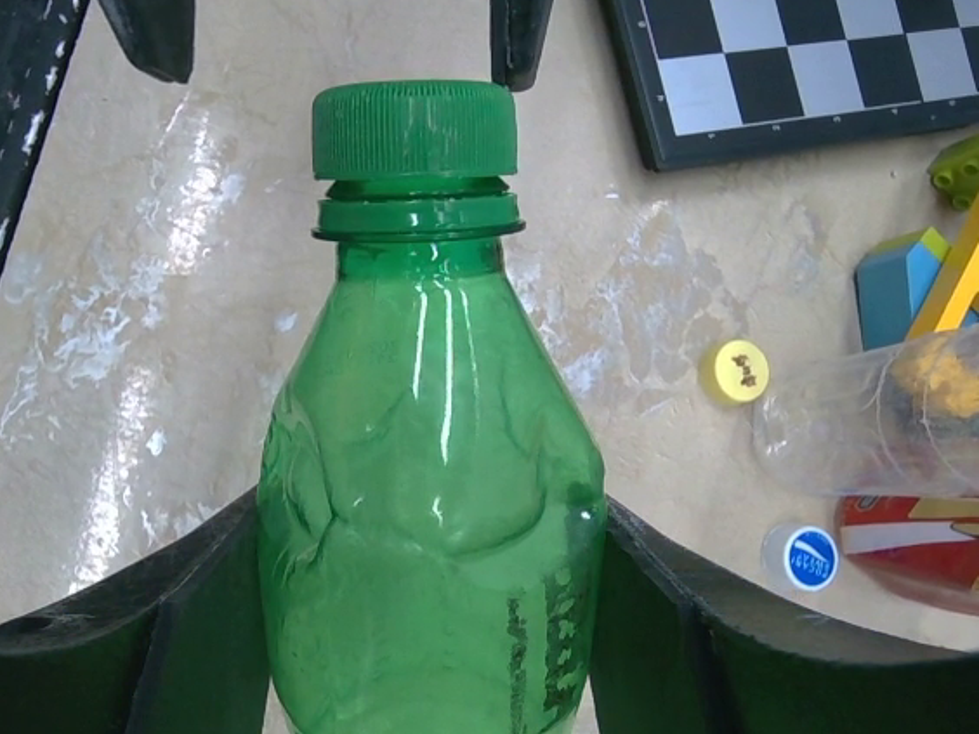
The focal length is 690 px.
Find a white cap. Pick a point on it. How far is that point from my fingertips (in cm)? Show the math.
Where the fingertips would meet: at (430, 500), depth ≈ 14.9 cm
White cap: at (799, 554), depth ≈ 30.7 cm
Ahead = object depth - fingertip depth = 30.7 - 14.9 = 15.8 cm
Right of the fingertips ≈ 16.5 cm
Down from the fingertips ≈ 4.4 cm
Distance = sqrt(ahead^2 + right^2 + down^2) = sqrt(15.8^2 + 16.5^2 + 4.4^2) = 23.3 cm
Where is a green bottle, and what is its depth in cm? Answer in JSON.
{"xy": [433, 495], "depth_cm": 9.4}
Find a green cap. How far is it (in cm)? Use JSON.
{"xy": [394, 129], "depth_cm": 8.7}
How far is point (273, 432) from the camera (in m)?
0.111
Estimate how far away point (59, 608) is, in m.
0.082
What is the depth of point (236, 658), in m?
0.106
